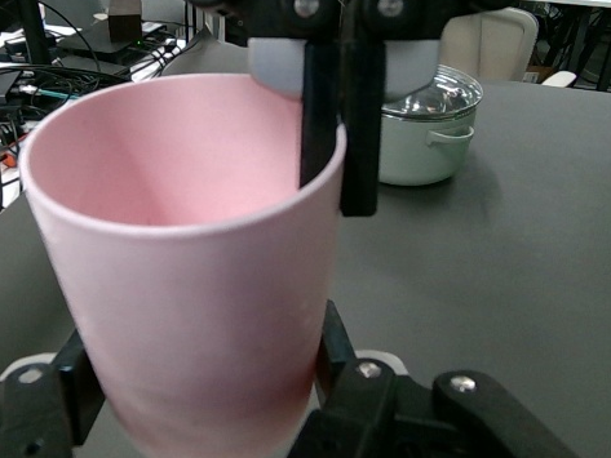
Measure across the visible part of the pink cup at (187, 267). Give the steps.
True size ≈ 5.4 cm
Endpoints: (54, 267), (331, 267)
Size in the image = 331 - 54 = 277 px
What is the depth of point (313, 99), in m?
0.108
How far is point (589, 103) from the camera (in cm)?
112.0
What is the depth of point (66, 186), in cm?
11.1
